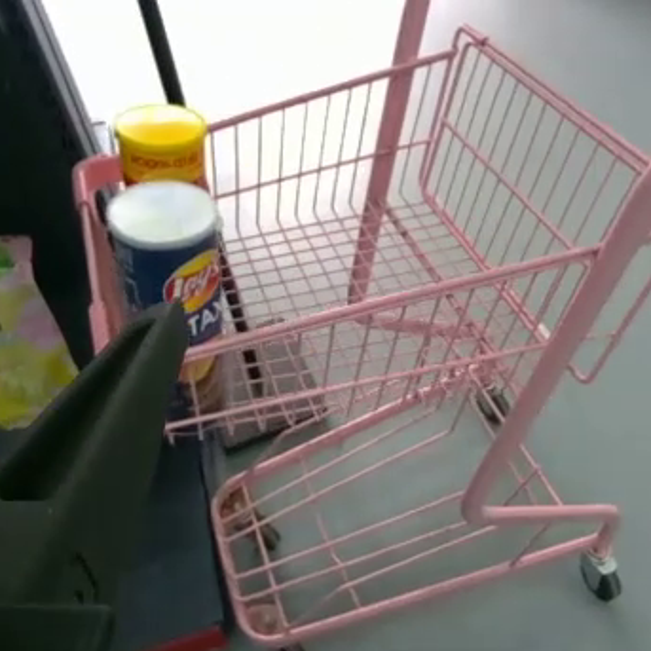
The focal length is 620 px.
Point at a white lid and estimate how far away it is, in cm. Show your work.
Pixel: (164, 217)
Edge pixels: (107, 215), (219, 215)
Apparent size = 219 - 107 = 112 px
Real size ~ 6.9 cm
Distance from the camera = focal length * real size / apparent size = 620 * 6.9 / 112 = 38.2 cm
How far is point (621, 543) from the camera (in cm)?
110.7
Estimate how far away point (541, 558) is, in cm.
96.8
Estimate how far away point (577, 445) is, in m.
1.243
